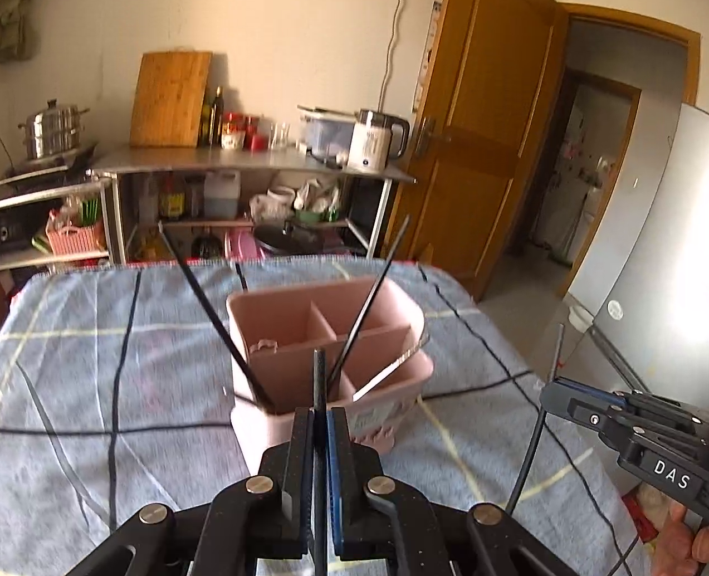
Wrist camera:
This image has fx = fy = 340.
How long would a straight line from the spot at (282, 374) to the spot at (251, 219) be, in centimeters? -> 134.0 cm
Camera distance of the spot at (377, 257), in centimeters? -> 164.5 cm
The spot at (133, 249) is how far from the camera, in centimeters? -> 120.6 cm
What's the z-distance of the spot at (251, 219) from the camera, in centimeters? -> 146.0 cm
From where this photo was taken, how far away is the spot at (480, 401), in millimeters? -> 395 mm
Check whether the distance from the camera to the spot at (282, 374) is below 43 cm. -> yes
